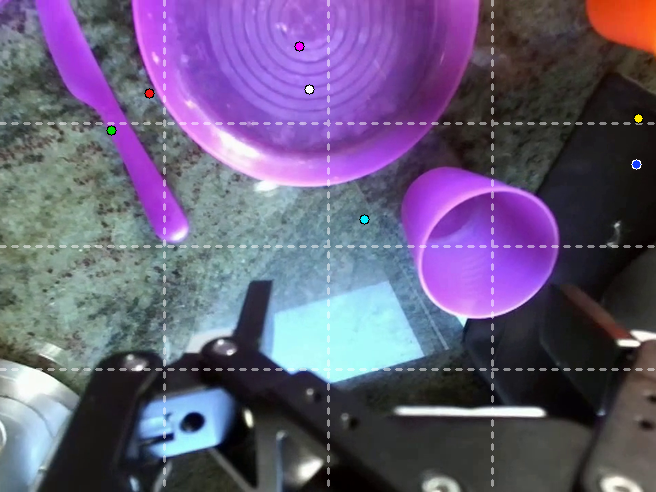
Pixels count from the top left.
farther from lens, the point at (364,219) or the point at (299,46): the point at (364,219)
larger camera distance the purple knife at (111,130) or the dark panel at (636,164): the dark panel
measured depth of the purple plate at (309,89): 303 millimetres
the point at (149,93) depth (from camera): 296 millimetres
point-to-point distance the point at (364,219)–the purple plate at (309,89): 94 millimetres
